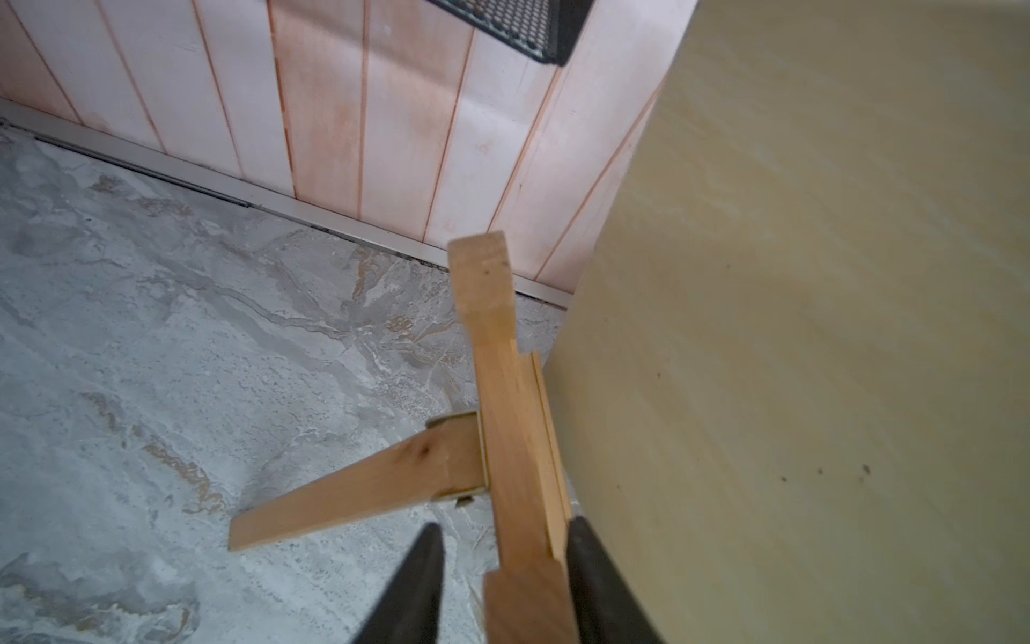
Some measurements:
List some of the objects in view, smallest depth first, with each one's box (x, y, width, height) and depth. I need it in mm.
1. plywood panel: [491, 0, 204, 278]; 242 mm
2. plywood panel: [195, 0, 98, 196]; 248 mm
3. plywood panel: [269, 0, 95, 216]; 250 mm
4. plywood panel: [360, 0, 112, 239]; 250 mm
5. plywood panel: [100, 0, 141, 177]; 253 mm
6. plywood panel: [423, 32, 133, 216]; 269 mm
7. plywood panel: [535, 87, 125, 206]; 420 mm

